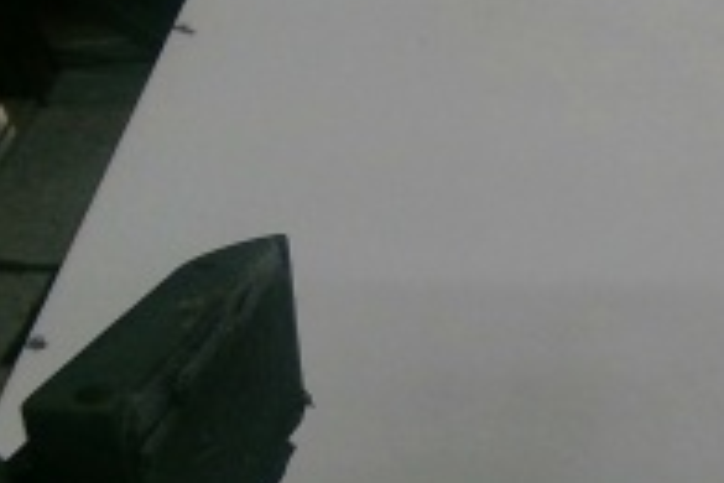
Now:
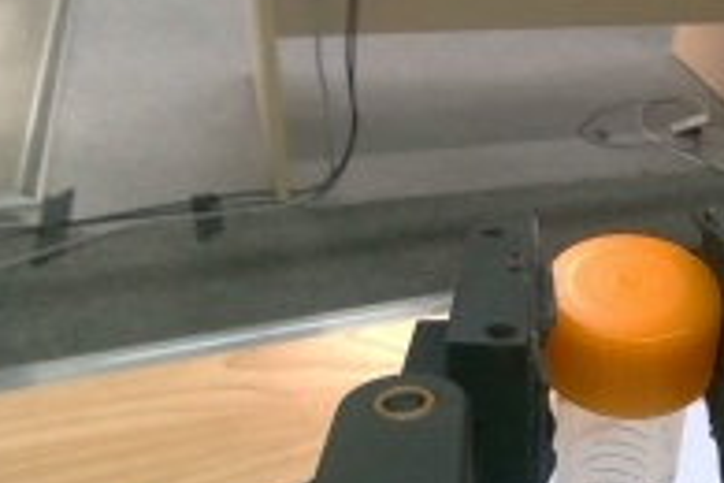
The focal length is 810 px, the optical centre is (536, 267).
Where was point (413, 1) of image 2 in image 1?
out of view
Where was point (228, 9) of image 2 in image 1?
out of view
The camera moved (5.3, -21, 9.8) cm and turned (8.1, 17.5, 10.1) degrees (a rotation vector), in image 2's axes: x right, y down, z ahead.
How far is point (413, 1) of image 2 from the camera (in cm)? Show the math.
Same point in image 1: out of view, so can't triangulate
Depth ≈ 138.5 cm
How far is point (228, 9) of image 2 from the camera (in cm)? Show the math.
Same point in image 1: out of view, so can't triangulate
Depth ≈ 222.7 cm
